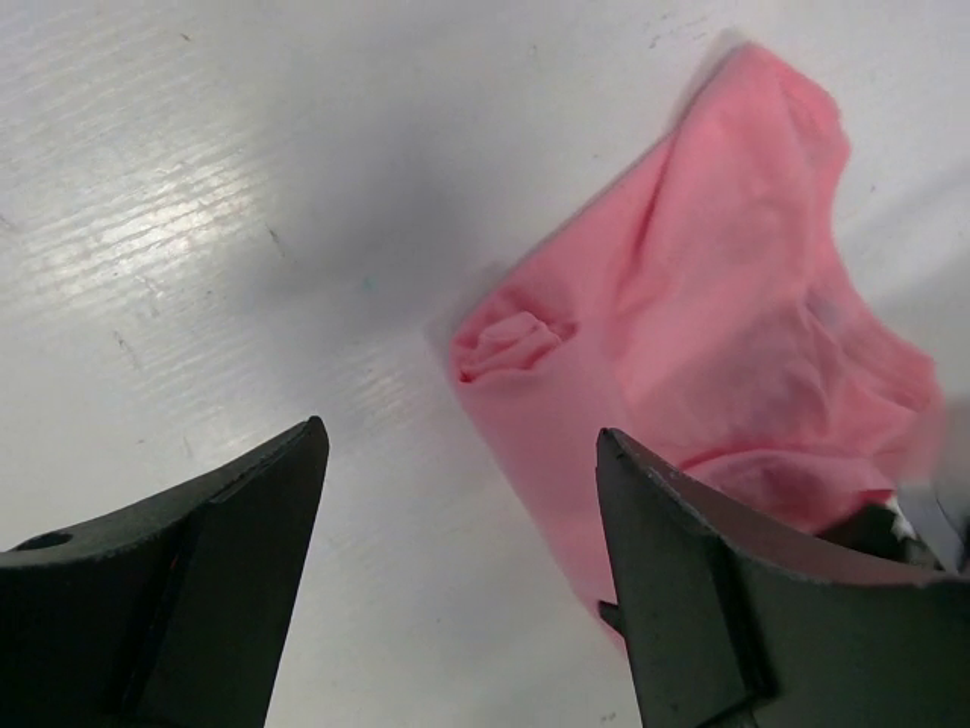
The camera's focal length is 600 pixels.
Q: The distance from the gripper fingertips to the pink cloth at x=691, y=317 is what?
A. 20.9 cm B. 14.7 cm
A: B. 14.7 cm
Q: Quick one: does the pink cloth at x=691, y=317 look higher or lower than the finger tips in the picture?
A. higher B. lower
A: A. higher
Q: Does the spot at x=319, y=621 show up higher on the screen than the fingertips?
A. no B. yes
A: A. no
